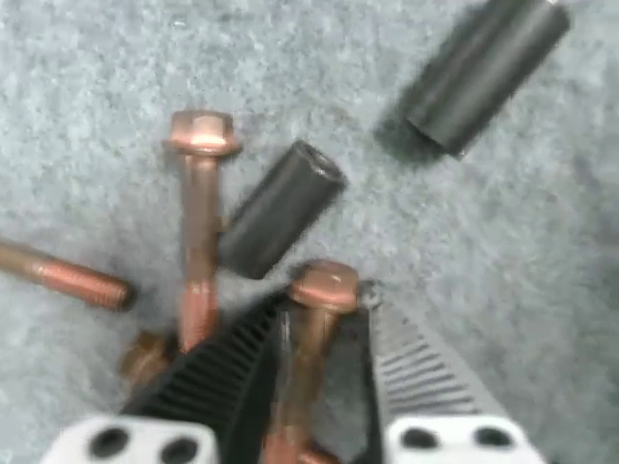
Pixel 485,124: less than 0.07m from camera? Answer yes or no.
no

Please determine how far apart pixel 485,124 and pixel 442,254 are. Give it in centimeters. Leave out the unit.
3.2

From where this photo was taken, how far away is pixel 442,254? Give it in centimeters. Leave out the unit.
10.7

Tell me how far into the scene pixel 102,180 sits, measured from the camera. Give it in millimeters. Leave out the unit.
110

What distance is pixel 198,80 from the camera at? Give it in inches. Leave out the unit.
4.0

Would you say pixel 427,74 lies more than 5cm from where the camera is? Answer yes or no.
yes

